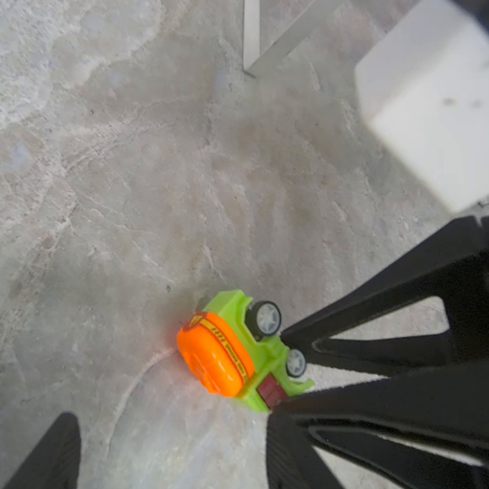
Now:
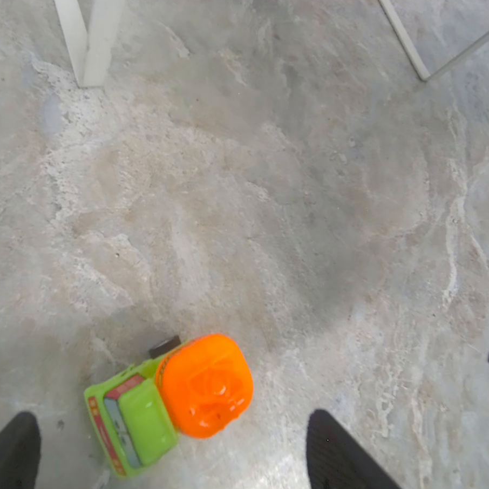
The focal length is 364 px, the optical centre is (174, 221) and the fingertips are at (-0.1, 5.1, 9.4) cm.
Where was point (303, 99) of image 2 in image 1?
[389, 167]
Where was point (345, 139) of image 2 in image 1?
[412, 213]
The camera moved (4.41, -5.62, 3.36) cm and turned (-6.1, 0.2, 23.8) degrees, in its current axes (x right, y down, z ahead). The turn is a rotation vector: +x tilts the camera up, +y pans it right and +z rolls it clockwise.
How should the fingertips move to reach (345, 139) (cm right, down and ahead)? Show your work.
In image 1: (412, 213)
Lens distortion: small, but non-square pixels can throw off triangulation
Depth by eye ≈ 23.8 cm
Right of the camera ≈ 11.2 cm
Down from the camera ≈ -5.0 cm
Offset = (right, down, depth) - fingertips = (11.2, -5.0, 23.8) - (-0.1, 5.1, 9.4) = (11.3, -10.1, 14.4) cm
If I closed now, would that point be between the fingertips? no
